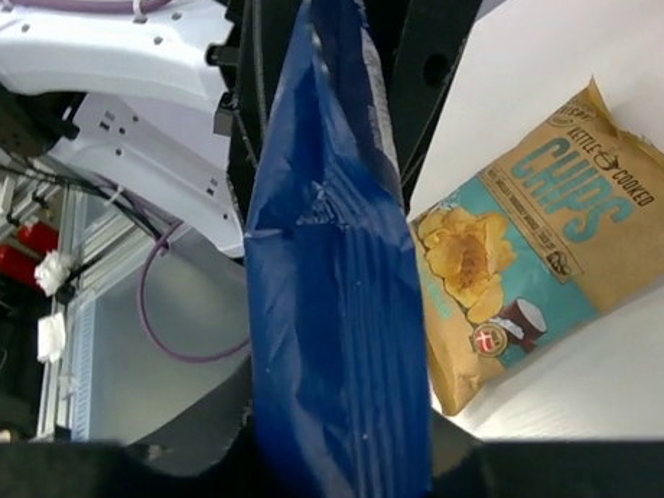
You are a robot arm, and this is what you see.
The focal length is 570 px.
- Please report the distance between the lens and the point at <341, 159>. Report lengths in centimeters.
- 8.0 cm or so.
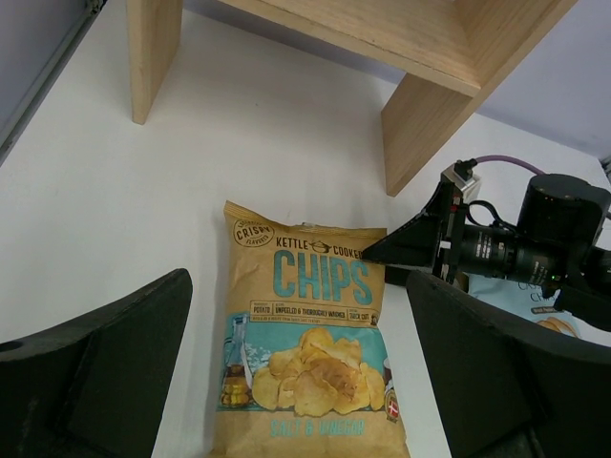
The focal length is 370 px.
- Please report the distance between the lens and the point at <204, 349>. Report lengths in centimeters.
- 38.7 cm or so.
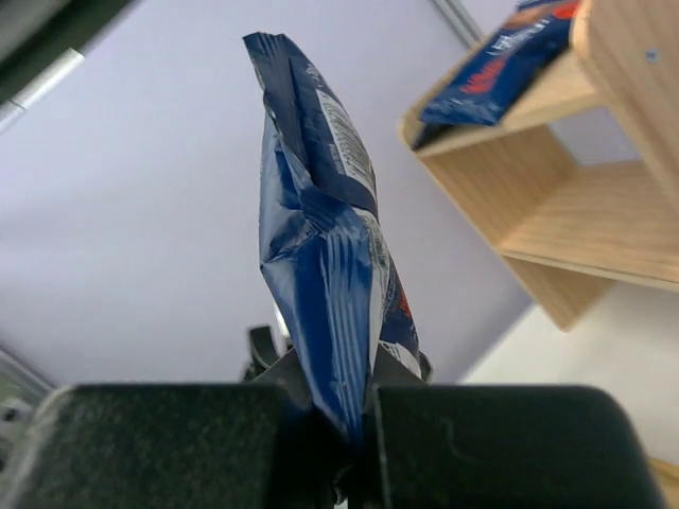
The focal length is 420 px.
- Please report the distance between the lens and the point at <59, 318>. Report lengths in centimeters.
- 73.9 cm or so.
